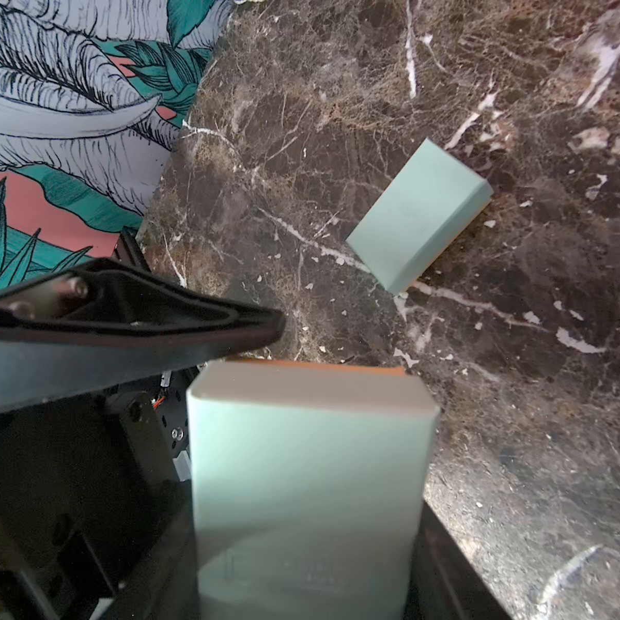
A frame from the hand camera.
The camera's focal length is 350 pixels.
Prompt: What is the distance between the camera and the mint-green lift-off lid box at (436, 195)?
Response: 0.213 m

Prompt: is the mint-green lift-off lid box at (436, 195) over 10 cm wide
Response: No

